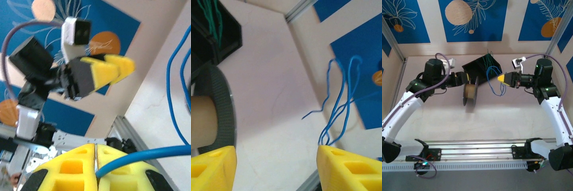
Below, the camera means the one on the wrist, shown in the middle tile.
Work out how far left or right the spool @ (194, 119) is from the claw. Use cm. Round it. 12 left
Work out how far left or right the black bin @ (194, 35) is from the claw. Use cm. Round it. 19 left
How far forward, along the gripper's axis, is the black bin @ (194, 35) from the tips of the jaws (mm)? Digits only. 324
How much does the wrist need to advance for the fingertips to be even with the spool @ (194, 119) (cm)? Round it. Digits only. 12
